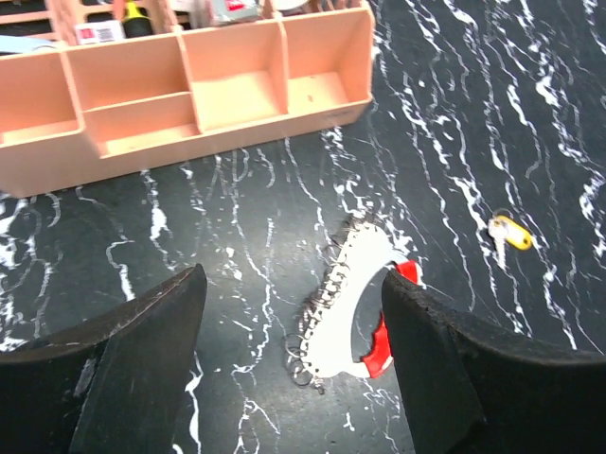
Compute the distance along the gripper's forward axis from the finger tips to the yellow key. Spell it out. Seventeen centimetres.
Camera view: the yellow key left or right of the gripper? Right.
